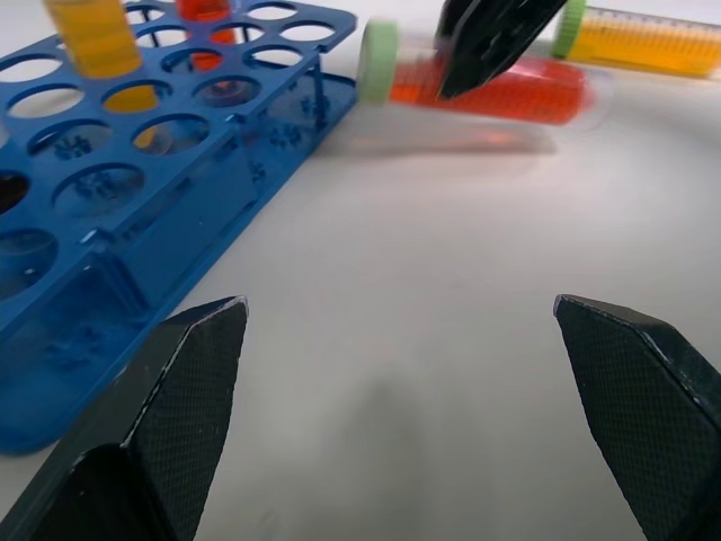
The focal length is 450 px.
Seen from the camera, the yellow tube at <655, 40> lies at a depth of 0.279 m.
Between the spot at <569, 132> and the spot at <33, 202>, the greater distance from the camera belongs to the spot at <569, 132>.
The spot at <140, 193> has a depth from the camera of 0.138 m.
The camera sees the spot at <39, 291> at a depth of 0.112 m.
